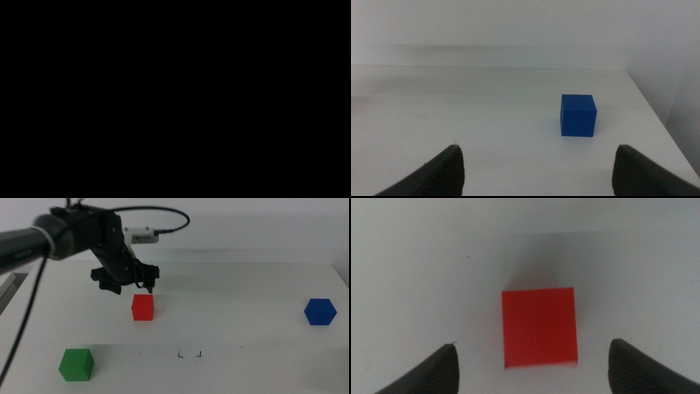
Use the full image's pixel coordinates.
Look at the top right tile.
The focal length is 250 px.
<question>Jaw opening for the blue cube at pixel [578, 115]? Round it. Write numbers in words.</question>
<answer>five centimetres</answer>
